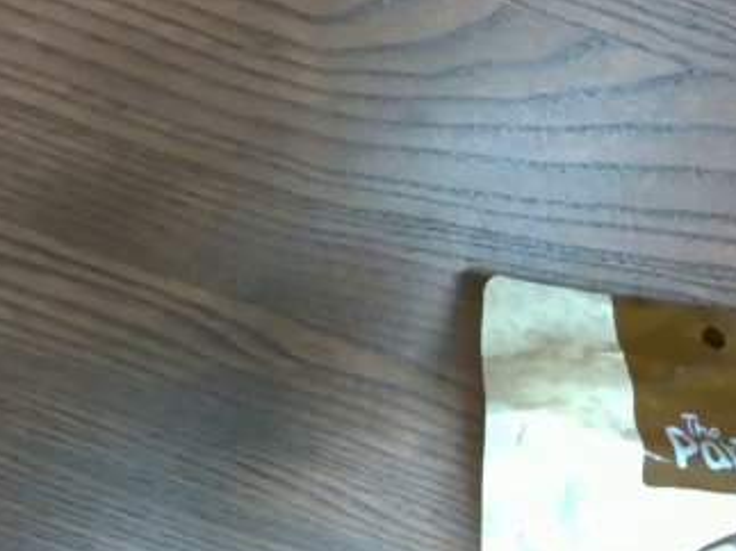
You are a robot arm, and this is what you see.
Find the real distance, not the image one, between the spot at pixel <604, 199> and the spot at pixel <160, 210>. Answer: about 151 mm
what is distance of the spot at pixel <584, 103> to the camera Answer: about 251 mm
What's the z-distance of the spot at pixel <525, 240> from the camera? Answer: about 257 mm
From where this photo was taken, how far away is the spot at pixel <215, 410>? Answer: about 258 mm
What is the distance between the camera and the spot at pixel <160, 210>? Answer: about 247 mm
So how far away from us is the spot at pixel <604, 199> in this picture? Answer: about 256 mm
What's the distance from my viewpoint to the spot at pixel <630, 522>? Answer: about 229 mm
How far back from the lens is the spot at pixel <285, 128>? Answer: about 246 mm
